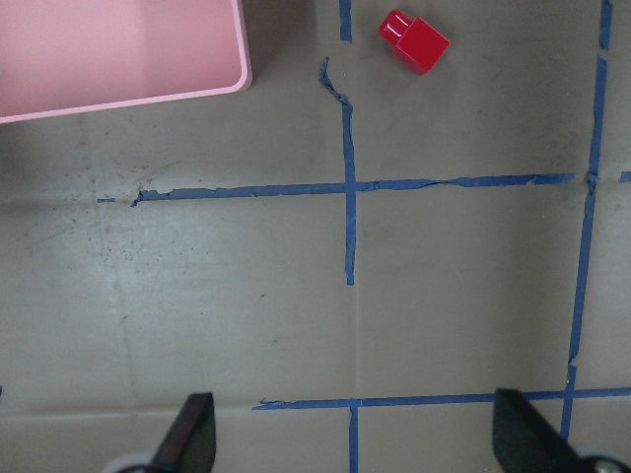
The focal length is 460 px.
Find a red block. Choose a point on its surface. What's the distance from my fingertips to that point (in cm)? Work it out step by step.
Where the fingertips would meet: pixel (351, 401), depth ≈ 16.0 cm
Red block: pixel (419, 44), depth ≈ 39.1 cm
Ahead = object depth − fingertip depth = 39.1 − 16.0 = 23.1 cm
Right of the fingertips ≈ 7.5 cm
Down from the fingertips ≈ -22.1 cm
Distance = √(ahead² + right² + down²) = √(23.1² + 7.5² + (-22.1)²) = 32.8 cm
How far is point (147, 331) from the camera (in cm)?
48.6
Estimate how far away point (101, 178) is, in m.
0.448
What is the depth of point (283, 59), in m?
0.423
